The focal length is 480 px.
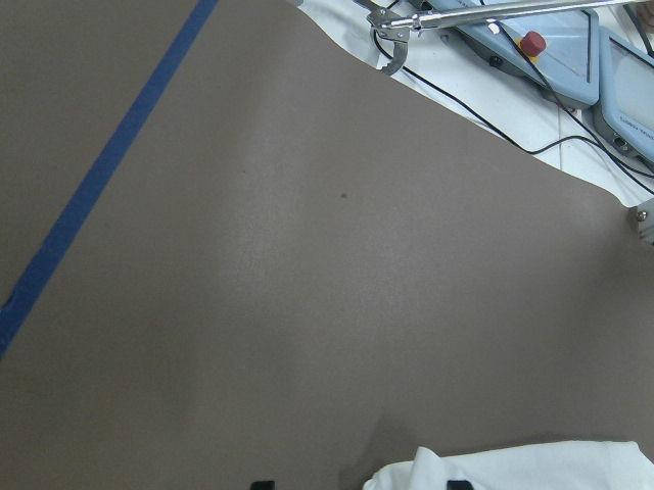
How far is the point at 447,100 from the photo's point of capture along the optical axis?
20.80 inches

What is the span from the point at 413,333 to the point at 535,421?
0.292 feet

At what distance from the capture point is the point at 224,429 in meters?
0.202

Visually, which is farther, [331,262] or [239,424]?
[331,262]

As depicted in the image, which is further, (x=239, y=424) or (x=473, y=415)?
(x=473, y=415)

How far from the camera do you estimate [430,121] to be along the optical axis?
341 millimetres

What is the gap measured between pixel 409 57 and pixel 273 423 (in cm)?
44.7

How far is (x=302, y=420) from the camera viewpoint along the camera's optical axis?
21.7 centimetres

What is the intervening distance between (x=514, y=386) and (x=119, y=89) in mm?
273

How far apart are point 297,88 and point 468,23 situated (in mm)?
354

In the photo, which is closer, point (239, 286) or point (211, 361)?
point (211, 361)

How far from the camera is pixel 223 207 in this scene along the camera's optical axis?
245mm

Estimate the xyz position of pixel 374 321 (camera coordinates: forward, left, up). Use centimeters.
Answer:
(25.5, -2.5, -3.9)

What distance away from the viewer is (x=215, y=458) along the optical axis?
0.196 metres

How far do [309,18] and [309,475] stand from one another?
0.946 feet

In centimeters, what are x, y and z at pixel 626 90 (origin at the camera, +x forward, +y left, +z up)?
(67.0, -42.4, 22.3)

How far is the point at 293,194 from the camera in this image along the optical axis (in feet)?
0.875

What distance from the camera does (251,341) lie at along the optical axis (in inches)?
8.76

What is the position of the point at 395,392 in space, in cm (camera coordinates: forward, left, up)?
(24.2, -3.5, -7.4)

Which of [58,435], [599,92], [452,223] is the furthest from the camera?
[599,92]

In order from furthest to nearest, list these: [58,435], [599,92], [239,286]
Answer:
[599,92] > [239,286] > [58,435]

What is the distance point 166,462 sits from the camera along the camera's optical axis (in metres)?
0.188
